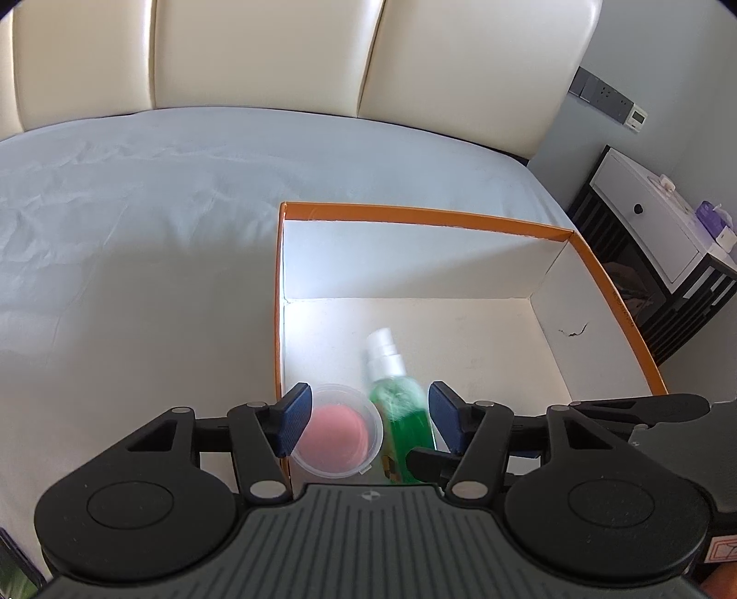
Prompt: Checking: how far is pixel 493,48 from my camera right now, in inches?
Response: The camera is 20.6 inches from pixel 493,48.

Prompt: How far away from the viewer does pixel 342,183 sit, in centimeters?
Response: Estimated at 47.5 centimeters.

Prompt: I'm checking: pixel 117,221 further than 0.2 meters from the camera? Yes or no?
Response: Yes.

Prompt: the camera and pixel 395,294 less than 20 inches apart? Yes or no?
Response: Yes.

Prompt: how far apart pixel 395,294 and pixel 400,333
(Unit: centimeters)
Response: roughly 4.4 centimeters

